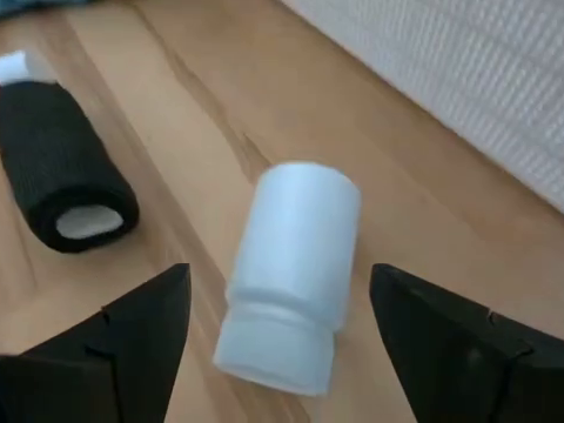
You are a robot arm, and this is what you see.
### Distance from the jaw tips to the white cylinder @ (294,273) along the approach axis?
0.005 m.

